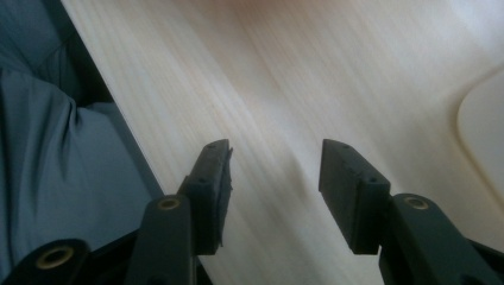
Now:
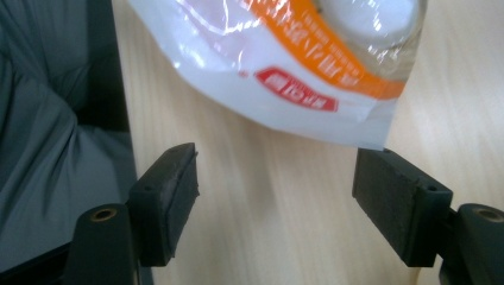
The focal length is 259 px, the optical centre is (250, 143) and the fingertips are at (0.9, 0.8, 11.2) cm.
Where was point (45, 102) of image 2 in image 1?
[33, 88]
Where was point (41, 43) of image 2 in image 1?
[10, 38]
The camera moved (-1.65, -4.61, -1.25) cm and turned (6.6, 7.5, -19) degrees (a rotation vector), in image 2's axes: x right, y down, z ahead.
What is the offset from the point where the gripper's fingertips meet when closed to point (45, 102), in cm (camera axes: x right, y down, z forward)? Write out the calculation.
Match in image 1: (33, 88)
Lens distortion: small
Corrected for the turn = (33, 88) rotated by (-6.6, -7.5, 19) degrees = (7, 35)
Shift in y = 35 - 102 = -67 px
Pixels from centre = 35 - 143 = -108 px
Depth = (focal length * move down - pixels from centre * move ahead) / shift = (259 * (-4.61) - (-108) * (-1.25)) / (-67) = (-1193.99 - 135) / (-67) = -1328.99 / (-67) = 19.8 cm
Right of the camera ≈ -15.9 cm
Down from the camera ≈ -3.1 cm
Offset = (right, down, depth) - fingertips = (-15.9, -3.1, 19.8) - (0.9, 0.8, 11.2) = (-16.8, -3.9, 8.6) cm
Is that point where the fingertips would close? no
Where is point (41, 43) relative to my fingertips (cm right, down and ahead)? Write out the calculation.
Match in image 1: (10, 38)
Lens distortion: small
Corrected for the turn = (10, 38) rotated by (-6.6, -7.5, 19) degrees = (5, -22)
Shift in y = -22 - 43 = -65 px
Pixels from centre = -22 - 143 = -165 px
Depth = (focal length * move down - pixels from centre * move ahead) / shift = (259 * (-4.61) - (-165) * (-1.25)) / (-65) = (-1193.99 - 206.25) / (-65) = -1400.24 / (-65) = 21.5 cm
Right of the camera ≈ -17.6 cm
Down from the camera ≈ -8.4 cm
Offset = (right, down, depth) - fingertips = (-17.6, -8.4, 21.5) - (0.9, 0.8, 11.2) = (-18.5, -9.2, 10.3) cm
Is that point where the fingertips would close? no
